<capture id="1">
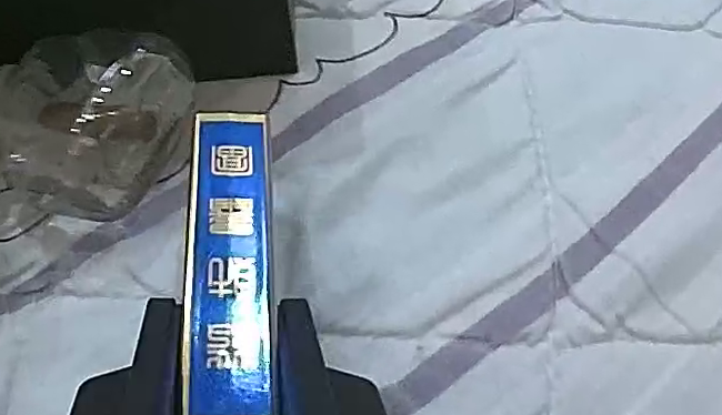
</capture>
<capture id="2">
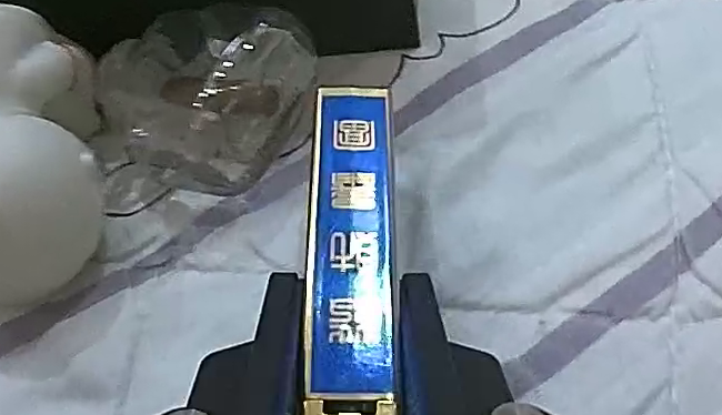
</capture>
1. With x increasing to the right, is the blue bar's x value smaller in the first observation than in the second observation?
yes
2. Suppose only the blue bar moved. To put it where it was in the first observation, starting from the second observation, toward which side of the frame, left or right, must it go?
left
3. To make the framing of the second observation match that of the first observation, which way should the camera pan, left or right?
right
